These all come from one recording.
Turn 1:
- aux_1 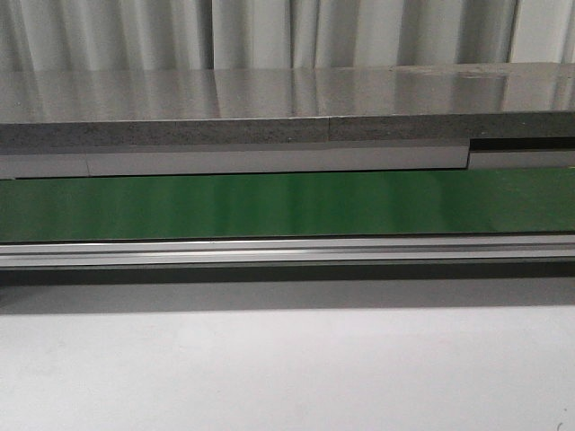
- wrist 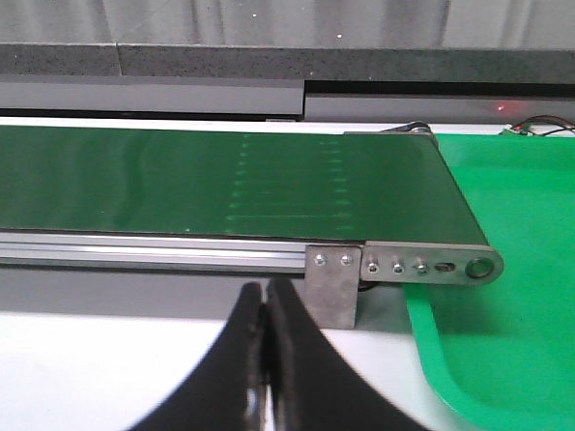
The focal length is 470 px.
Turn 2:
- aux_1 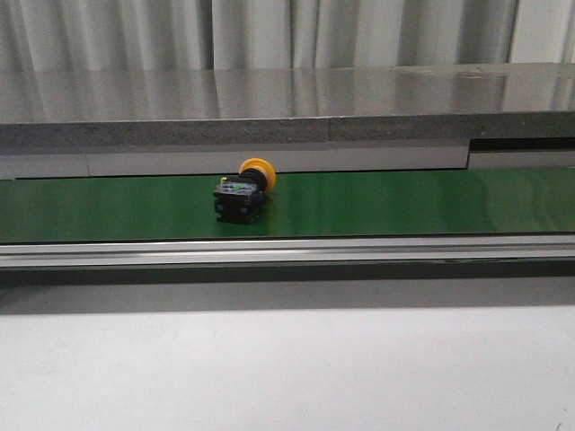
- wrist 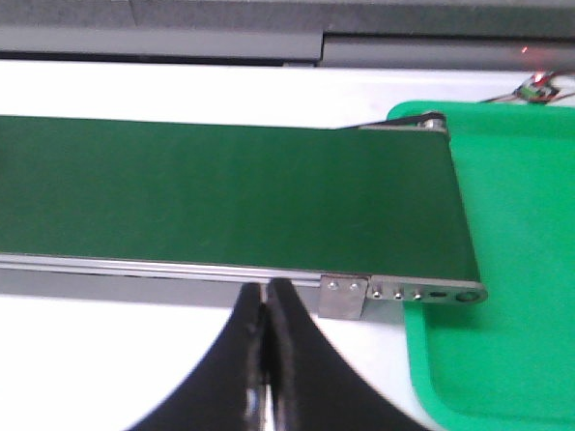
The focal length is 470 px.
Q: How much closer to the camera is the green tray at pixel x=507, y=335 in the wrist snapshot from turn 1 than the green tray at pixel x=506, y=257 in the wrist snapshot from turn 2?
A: 4.1 inches
